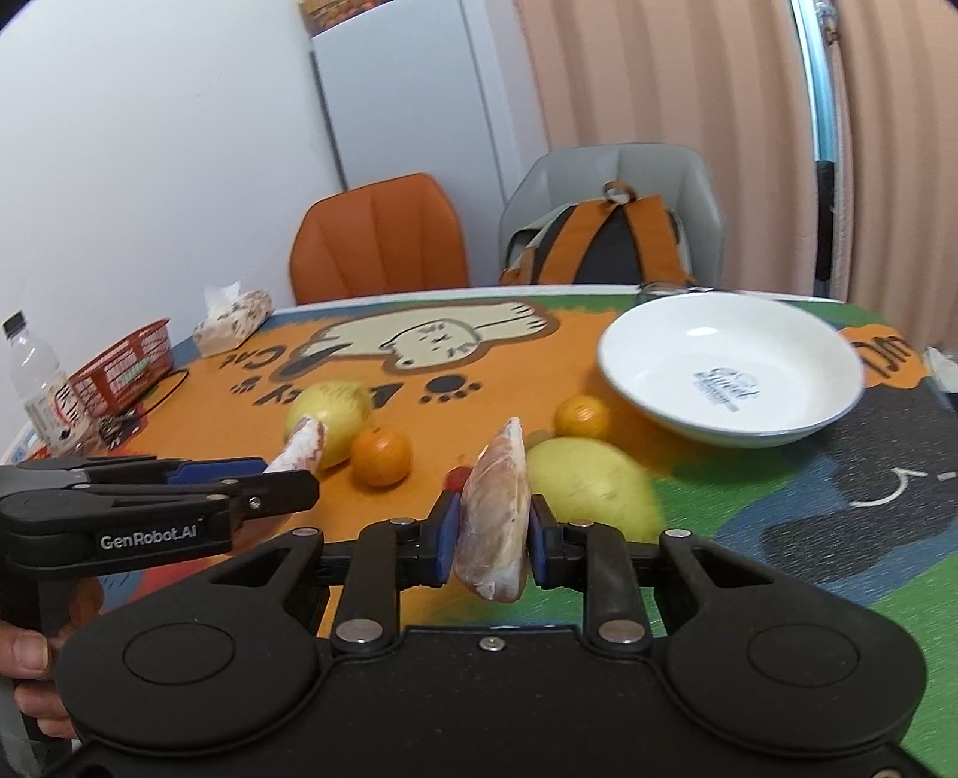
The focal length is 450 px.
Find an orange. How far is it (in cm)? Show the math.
Location: (381, 455)
Opposite edges: (381, 427), (381, 487)
Size in the image = 487 - 427 = 60 px
Actual size ≈ 4.1 cm
Depth = focal length * actual size / size in the image = 450 * 4.1 / 60 = 30.7 cm
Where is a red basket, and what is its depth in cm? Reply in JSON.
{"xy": [135, 363], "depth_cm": 56.8}
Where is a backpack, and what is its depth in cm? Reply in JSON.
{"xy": [617, 239], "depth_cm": 73.0}
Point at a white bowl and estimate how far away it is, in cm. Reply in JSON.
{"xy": [740, 371], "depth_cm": 31.9}
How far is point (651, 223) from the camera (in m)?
0.70
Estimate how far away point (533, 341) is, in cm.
44.0
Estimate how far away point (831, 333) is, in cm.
28.1
